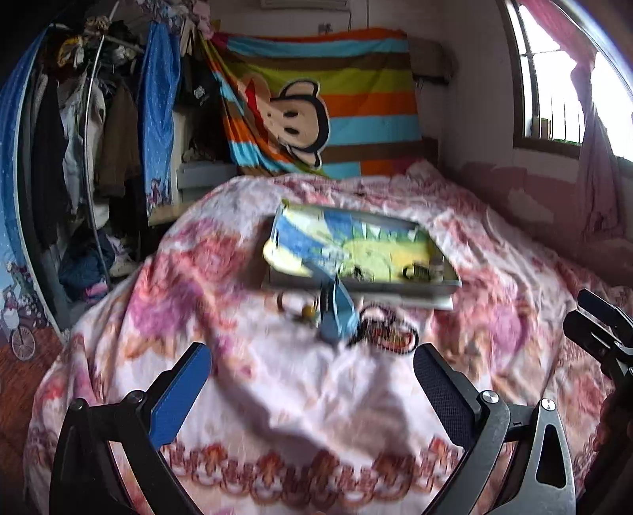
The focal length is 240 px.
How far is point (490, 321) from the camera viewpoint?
1.029 ft

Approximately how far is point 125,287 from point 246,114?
4.437ft

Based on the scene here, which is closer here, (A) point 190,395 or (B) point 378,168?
(A) point 190,395

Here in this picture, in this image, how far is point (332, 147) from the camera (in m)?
1.549

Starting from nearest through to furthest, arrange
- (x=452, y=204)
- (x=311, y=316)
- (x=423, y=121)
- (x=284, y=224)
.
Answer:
1. (x=311, y=316)
2. (x=284, y=224)
3. (x=452, y=204)
4. (x=423, y=121)

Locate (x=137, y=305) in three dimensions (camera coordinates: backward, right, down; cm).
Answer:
(-28.3, -25.1, 4.2)

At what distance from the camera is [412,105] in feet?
4.663

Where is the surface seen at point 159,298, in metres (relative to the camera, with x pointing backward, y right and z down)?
(-0.323, -0.238, 0.034)

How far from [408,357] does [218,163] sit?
4.498 feet

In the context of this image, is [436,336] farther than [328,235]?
No

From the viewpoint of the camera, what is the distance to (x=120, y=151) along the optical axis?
25.40 inches

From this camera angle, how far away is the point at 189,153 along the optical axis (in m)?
1.250

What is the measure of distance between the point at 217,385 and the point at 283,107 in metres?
1.704

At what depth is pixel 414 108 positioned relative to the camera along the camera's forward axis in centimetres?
142.9

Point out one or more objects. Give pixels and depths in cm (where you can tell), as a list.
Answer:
- striped monkey blanket (325, 103): 138.4 cm
- small ring (295, 307)
- window (554, 79)
- shallow tray (443, 283): 38.1 cm
- pink flowered bed (317, 416): 20.3 cm

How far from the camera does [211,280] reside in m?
0.383

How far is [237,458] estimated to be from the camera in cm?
15.5

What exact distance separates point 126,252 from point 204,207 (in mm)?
752
